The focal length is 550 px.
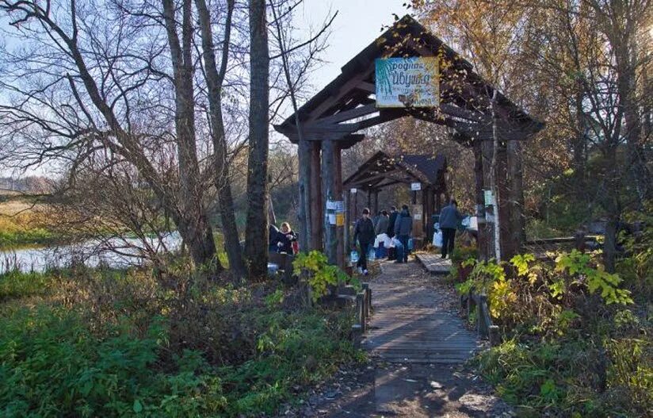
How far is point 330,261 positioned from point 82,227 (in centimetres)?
401

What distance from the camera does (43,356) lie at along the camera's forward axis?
5.09m

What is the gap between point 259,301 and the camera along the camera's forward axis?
9375mm

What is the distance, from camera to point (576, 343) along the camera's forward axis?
5992 millimetres

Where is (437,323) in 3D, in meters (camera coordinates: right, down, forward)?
(1.63, 1.67, 8.08)

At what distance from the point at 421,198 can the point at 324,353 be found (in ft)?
61.6

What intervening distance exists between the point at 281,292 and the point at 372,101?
12.4ft

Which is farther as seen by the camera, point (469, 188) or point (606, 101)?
point (469, 188)

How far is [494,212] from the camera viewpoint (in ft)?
27.9

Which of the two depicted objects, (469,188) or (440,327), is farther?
(469,188)

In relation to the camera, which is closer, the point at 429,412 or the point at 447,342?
the point at 429,412

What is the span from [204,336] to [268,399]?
144cm

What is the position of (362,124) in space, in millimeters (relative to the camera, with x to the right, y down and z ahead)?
(609, -1419, 9312)

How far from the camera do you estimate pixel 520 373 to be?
5.49 m

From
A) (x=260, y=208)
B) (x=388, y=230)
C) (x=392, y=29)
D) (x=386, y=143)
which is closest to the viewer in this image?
(x=392, y=29)

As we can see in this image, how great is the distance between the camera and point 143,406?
15.6 feet

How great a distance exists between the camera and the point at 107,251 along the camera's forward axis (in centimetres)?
718

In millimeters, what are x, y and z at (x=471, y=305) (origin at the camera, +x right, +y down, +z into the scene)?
(2151, 1430, 8156)

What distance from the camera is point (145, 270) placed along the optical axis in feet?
23.6

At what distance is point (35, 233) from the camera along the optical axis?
1347cm

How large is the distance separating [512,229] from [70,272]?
6.73 m

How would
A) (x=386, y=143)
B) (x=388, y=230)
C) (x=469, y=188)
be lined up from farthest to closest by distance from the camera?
(x=386, y=143) → (x=469, y=188) → (x=388, y=230)

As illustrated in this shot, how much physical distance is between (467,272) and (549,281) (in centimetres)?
311
